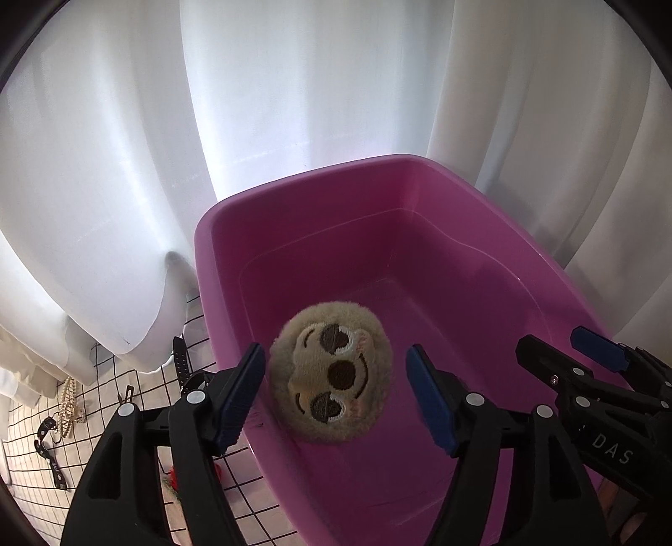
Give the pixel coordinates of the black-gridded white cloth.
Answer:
[105, 399]

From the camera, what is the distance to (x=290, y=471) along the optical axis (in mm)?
86

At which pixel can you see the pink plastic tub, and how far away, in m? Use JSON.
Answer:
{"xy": [420, 218], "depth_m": 0.294}

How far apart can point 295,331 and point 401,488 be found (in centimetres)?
24.5

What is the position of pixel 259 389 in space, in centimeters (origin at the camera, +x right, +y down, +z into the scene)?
(-3.6, 5.1, 11.0)

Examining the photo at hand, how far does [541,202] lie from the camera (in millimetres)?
254

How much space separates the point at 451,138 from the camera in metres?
0.249

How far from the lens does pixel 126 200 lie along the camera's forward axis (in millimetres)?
194

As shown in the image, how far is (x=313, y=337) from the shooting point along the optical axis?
11.6cm

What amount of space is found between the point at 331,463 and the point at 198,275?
23.3 centimetres

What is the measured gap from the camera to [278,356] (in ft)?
0.386

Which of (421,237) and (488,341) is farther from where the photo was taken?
(421,237)

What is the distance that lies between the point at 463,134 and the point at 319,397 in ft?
0.981

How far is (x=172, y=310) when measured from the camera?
0.957 ft

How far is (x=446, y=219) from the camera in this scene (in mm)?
264

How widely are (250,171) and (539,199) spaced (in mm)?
369

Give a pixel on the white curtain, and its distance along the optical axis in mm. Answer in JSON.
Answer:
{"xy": [293, 105], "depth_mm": 213}

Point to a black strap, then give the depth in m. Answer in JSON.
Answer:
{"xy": [181, 361], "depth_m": 0.282}

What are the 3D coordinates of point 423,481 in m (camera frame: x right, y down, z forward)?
(0.099, 0.229, 0.216)

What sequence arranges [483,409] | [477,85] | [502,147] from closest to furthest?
[483,409]
[477,85]
[502,147]

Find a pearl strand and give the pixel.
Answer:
(67, 402)
